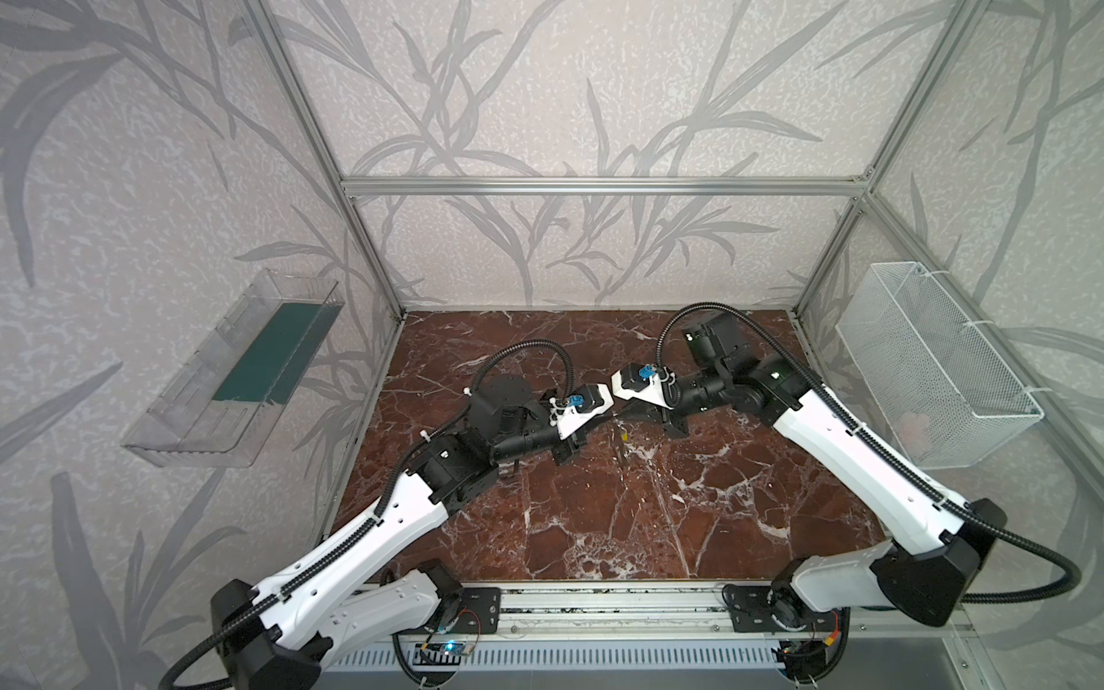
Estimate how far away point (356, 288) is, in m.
1.069
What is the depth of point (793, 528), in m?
0.853
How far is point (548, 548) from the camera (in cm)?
82.9
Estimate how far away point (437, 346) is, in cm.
115.6
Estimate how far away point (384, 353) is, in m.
1.197
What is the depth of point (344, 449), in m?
1.009
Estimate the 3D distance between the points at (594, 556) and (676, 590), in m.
0.163
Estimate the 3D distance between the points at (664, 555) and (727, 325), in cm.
51.1
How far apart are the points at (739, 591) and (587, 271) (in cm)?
82.0
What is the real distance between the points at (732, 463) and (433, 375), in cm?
75.6
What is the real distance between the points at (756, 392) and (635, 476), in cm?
49.3
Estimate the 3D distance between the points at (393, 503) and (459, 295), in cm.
85.2
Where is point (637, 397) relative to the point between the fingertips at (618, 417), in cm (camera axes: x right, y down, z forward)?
1.8, -4.4, -9.6
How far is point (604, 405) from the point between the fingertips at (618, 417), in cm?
13.7
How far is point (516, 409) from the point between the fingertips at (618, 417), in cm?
21.8
